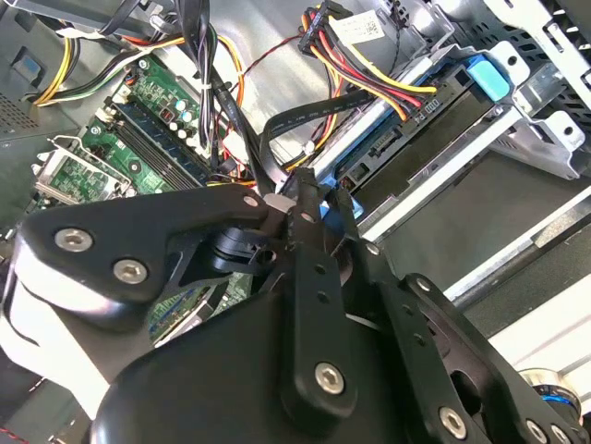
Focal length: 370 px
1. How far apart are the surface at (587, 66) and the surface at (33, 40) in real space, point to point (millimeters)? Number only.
372
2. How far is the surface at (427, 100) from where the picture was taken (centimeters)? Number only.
14.1
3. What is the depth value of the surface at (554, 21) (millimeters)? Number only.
121
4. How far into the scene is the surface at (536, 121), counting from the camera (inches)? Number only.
5.6
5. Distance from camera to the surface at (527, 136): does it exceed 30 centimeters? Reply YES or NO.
NO
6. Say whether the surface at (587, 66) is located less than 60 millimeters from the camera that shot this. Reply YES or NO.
NO
